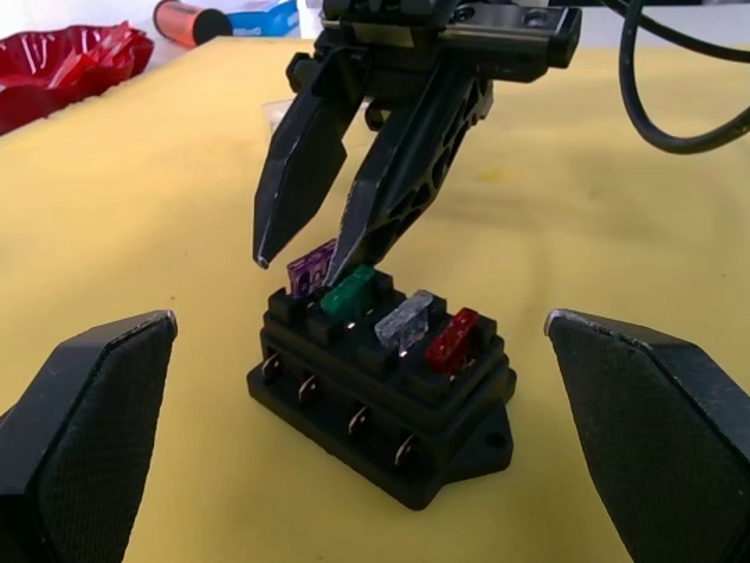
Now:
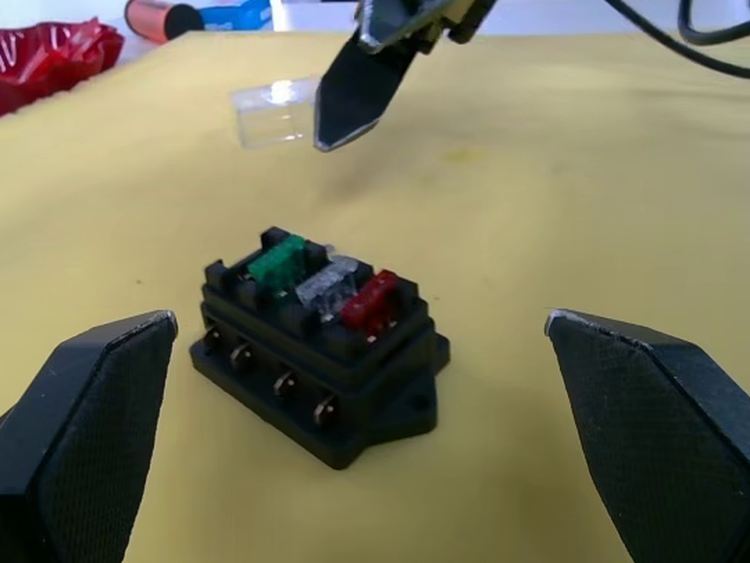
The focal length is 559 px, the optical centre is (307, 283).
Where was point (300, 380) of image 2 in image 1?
[376, 418]
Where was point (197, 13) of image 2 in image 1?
[226, 18]
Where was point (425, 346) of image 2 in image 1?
[499, 383]
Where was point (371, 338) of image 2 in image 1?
[451, 377]
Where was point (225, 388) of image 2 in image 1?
[288, 419]
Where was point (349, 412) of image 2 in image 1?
[430, 453]
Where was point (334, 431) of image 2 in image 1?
[412, 472]
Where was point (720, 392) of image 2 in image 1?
on the gripper
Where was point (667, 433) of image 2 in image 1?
on the gripper
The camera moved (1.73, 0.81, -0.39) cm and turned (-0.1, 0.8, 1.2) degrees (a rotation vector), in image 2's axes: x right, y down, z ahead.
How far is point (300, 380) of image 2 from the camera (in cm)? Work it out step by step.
Match in image 1: (376, 418)
Lens distortion: small
Corrected for the turn = (376, 418) rotated by (0.1, -0.8, -1.2) degrees = (371, 415)
Parallax in x = 371 - 300 = 71 px
Pixels from centre = 371 - 307 = 64 px
Depth = (focal length · move right - pixels from centre · move ahead) / parallax = (559 · 1.73 - 64 · (-0.39)) / 71 = (967.07 - (-24.96)) / 71 = 992.03 / 71 = 14.0 cm
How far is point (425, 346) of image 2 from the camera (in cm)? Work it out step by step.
Match in image 1: (499, 383)
Lens distortion: small
Corrected for the turn = (499, 383) rotated by (0.1, -0.8, -1.2) degrees = (492, 378)
Parallax in x = 492 - 425 = 67 px
Pixels from centre = 492 - 307 = 185 px
Depth = (focal length · move right - pixels from centre · move ahead) / parallax = (559 · 1.73 - 185 · (-0.39)) / 67 = (967.07 - (-72.15)) / 67 = 1039.22 / 67 = 15.5 cm
